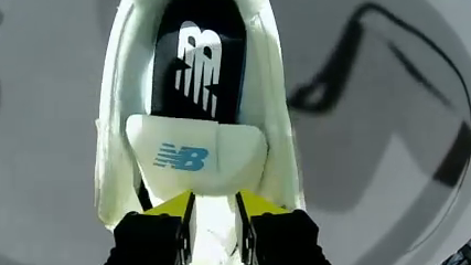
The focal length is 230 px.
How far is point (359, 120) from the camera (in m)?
0.196
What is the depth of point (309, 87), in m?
0.191
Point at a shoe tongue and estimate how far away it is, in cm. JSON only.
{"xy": [206, 157], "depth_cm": 10.8}
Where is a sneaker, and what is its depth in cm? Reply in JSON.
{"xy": [168, 126], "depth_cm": 11.0}
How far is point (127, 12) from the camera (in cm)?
9.9
